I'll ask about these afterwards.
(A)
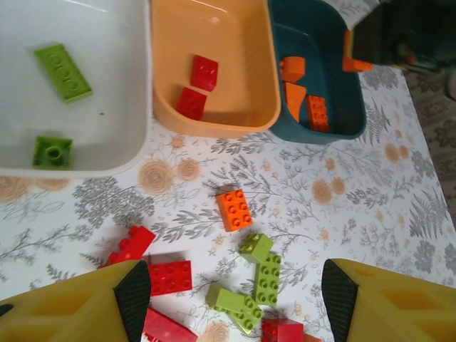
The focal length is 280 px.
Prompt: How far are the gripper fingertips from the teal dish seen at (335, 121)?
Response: 17.3 inches.

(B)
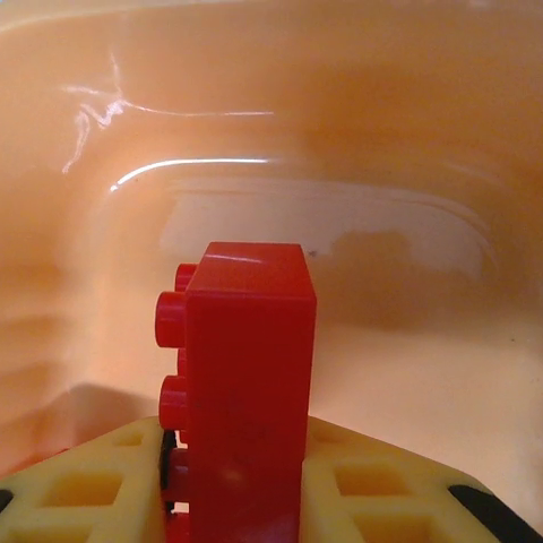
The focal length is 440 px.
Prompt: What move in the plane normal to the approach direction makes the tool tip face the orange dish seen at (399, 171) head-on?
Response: Right by 1.7 inches, up by 1.9 inches.

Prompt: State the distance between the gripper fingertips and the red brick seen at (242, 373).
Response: 1.3 inches.

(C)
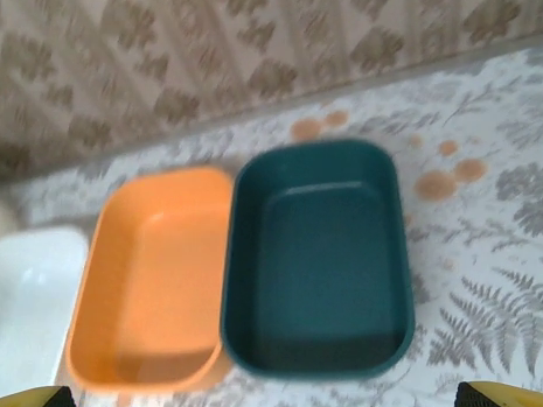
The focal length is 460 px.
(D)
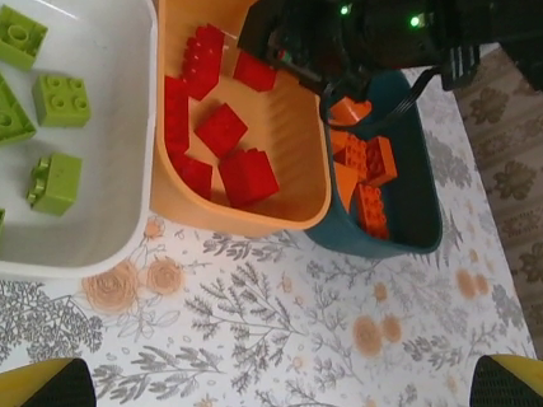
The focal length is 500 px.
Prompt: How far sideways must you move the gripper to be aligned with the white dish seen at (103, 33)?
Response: Left by 5.5 inches.

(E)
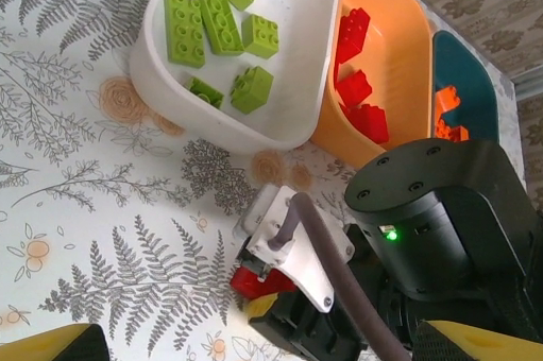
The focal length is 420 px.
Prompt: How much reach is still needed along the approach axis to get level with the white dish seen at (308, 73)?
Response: 12.9 inches.

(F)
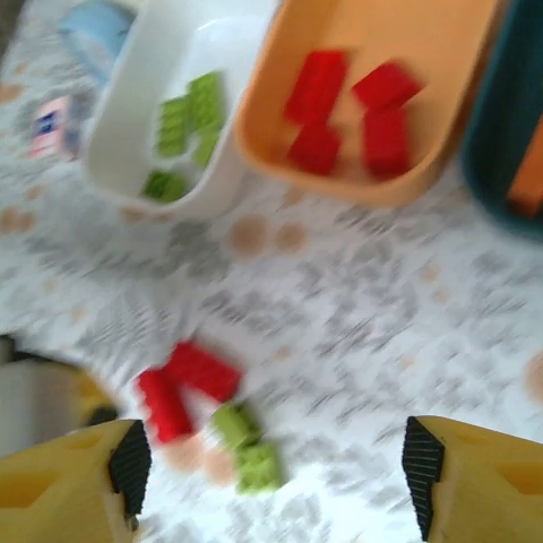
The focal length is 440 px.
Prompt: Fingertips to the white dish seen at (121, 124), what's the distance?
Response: 17.0 inches.

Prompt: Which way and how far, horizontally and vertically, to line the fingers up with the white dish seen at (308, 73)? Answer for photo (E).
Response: Right by 1.9 inches, up by 0.1 inches.

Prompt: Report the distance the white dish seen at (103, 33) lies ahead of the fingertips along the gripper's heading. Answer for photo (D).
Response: 13.5 inches.

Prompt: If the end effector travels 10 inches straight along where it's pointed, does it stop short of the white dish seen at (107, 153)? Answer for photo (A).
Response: Nope.

